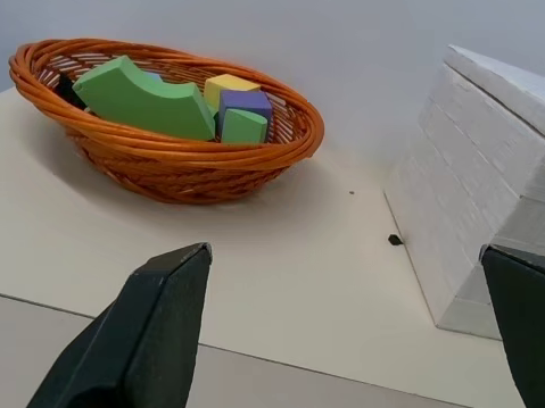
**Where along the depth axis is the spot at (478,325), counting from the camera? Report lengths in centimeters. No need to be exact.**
That's 33 cm.

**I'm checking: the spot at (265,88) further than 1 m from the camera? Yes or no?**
No.

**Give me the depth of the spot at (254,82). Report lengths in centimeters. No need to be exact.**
The depth is 52 cm.

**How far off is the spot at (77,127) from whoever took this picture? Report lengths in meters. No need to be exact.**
Looks like 0.33 m.

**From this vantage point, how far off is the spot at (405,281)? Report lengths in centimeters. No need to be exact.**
The camera is 38 cm from the spot at (405,281).

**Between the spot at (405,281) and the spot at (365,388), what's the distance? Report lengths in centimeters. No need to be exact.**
It comes to 13 cm.

